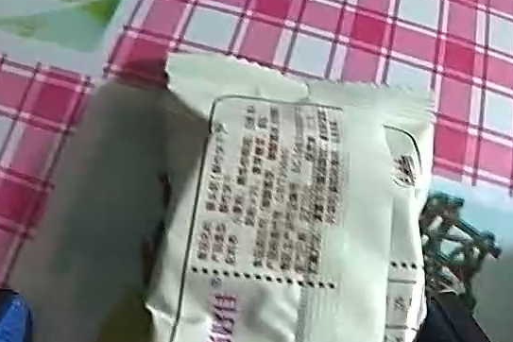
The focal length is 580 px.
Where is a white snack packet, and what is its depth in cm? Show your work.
Pixel: (283, 300)
Opposite edges: (163, 242), (422, 291)
Apparent size = √((422 − 163)² + (291 − 242)²) = 264 px
Actual size ≈ 5.0 cm
Depth = focal length × actual size / apparent size = 580 × 5.0 / 264 = 11.0 cm
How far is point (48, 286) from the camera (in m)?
0.12
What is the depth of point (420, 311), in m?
0.10
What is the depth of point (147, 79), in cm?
14.4
